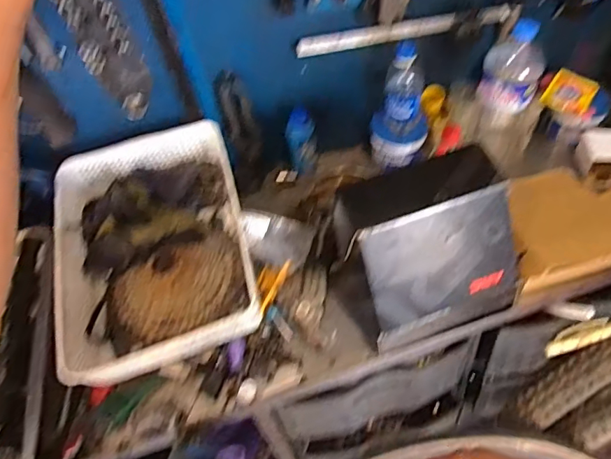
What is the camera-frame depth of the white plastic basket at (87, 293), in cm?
71.5
